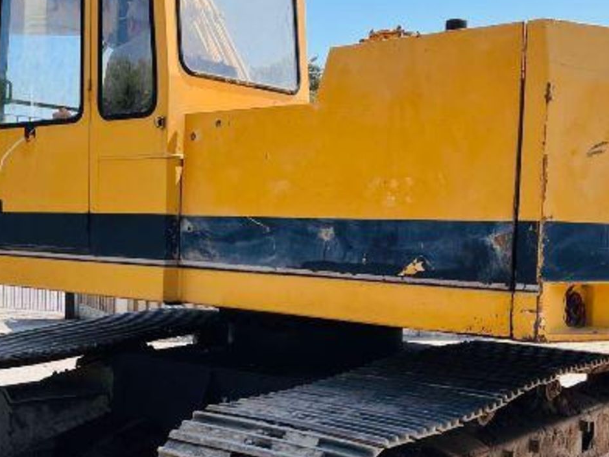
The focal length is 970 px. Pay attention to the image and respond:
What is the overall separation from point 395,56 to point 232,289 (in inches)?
53.1

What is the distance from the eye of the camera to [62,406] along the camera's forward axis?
600cm

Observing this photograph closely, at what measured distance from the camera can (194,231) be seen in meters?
4.81

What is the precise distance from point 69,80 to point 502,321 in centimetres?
283

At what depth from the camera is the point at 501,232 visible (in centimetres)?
381

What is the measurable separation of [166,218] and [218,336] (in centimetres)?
201

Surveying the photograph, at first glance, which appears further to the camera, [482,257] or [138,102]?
[138,102]

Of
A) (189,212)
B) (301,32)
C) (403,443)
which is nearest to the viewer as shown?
(403,443)

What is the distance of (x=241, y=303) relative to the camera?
462 cm

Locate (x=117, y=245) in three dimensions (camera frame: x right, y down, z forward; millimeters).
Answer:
(-976, 88, 5032)

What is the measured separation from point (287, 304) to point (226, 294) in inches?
14.7

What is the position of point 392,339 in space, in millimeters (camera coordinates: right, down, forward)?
(498, 637, 5527)

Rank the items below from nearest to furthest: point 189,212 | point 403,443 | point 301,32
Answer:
point 403,443, point 189,212, point 301,32

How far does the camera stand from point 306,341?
5.51 m

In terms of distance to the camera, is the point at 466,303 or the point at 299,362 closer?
the point at 466,303

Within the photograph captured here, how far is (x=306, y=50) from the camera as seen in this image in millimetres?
6122

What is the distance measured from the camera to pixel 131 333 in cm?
616

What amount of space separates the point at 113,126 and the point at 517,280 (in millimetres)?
2349

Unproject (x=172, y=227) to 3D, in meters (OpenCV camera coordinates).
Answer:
(-0.66, -0.01, 4.83)

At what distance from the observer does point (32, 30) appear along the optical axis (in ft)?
18.2

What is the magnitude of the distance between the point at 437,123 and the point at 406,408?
1164 millimetres

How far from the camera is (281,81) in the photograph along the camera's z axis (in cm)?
583
